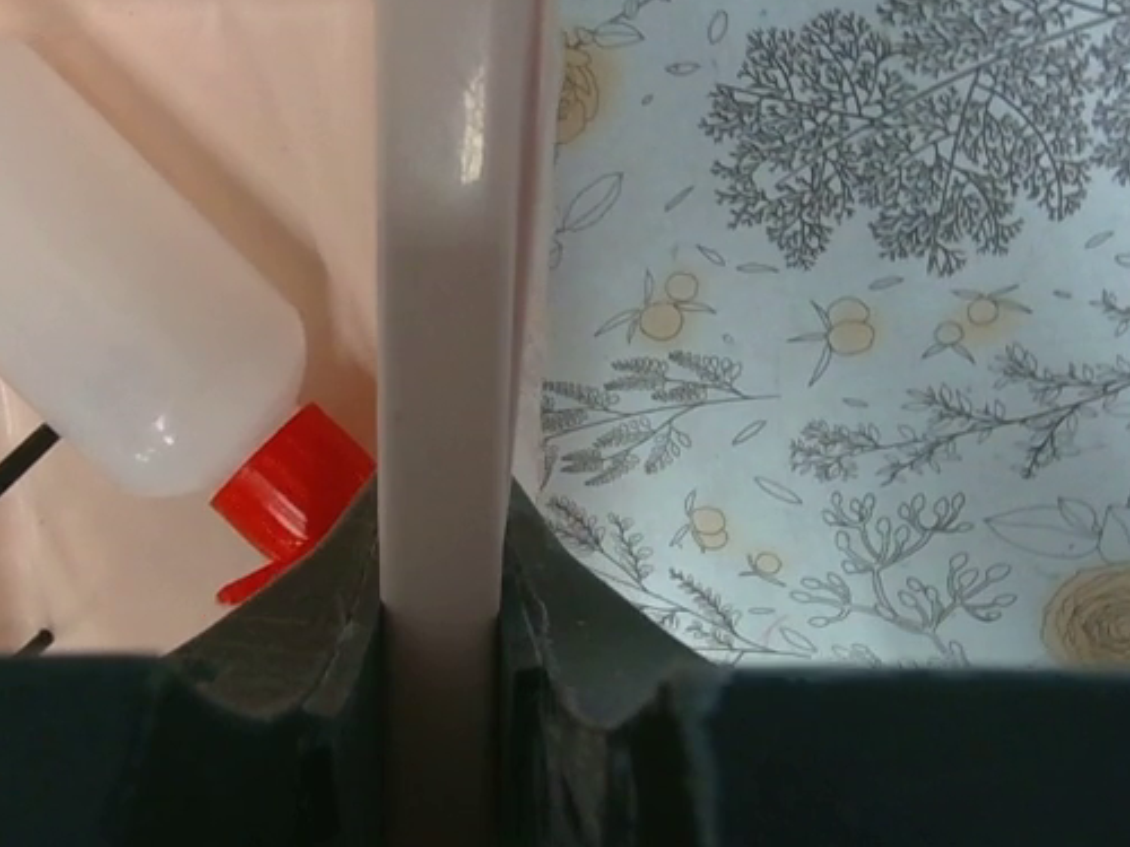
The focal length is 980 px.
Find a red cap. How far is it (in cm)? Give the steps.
Location: (283, 498)
Edge pixels: (245, 539), (348, 437)
Span in pixels = √((348 − 245)² + (539 − 437)²) = 145 px
Real span ≈ 3.2 cm
Depth = focal length × real span ÷ span in pixels = 980 × 3.2 ÷ 145 = 21.6 cm
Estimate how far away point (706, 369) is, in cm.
26.3
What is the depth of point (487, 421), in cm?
8.7
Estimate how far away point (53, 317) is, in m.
0.209
